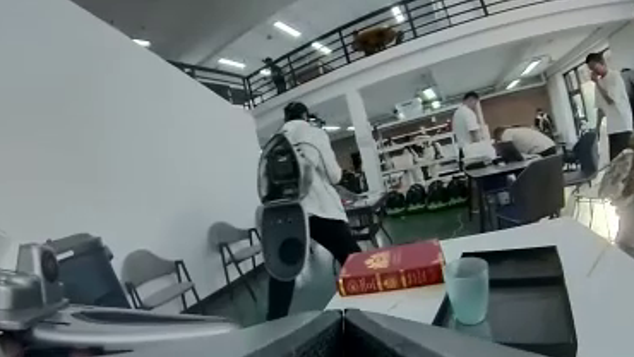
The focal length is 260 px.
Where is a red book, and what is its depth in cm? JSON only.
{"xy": [410, 266], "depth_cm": 58.1}
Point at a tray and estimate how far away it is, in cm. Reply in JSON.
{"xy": [528, 299], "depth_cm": 38.6}
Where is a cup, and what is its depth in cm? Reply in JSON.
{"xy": [466, 275], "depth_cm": 40.5}
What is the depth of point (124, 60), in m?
1.917
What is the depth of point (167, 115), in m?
2.319
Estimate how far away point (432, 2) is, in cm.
364.4
